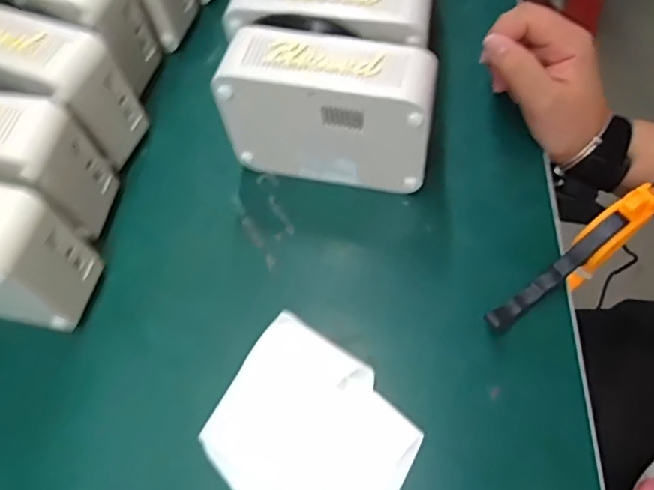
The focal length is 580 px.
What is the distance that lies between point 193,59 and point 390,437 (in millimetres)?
322

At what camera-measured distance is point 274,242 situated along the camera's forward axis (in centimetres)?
38.8

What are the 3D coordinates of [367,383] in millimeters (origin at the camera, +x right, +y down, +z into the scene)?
(23, 76, 337)

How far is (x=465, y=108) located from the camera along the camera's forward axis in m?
0.406

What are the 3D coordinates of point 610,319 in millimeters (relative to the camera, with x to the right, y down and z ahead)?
(258, 67, 522)

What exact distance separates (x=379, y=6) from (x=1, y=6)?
0.765ft

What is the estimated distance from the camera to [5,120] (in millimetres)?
321

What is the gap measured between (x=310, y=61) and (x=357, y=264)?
131mm

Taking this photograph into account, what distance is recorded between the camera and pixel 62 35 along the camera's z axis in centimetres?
34.6

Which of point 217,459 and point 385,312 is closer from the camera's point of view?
point 217,459

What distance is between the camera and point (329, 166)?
386mm

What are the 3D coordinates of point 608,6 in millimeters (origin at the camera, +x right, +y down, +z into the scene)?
(700, -593, 1348)

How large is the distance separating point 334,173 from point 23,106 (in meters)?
0.186

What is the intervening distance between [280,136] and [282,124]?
0.53 inches

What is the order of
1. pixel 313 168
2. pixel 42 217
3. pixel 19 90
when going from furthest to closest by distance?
pixel 313 168 > pixel 19 90 > pixel 42 217

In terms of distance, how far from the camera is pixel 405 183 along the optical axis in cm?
37.9

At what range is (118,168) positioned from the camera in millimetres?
403

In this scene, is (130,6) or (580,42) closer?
(580,42)

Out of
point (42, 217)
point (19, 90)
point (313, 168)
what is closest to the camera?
point (42, 217)

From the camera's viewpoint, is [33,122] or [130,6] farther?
[130,6]

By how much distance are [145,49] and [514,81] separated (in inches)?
10.52

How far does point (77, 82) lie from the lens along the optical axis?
34.5cm

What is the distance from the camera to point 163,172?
41.2 cm
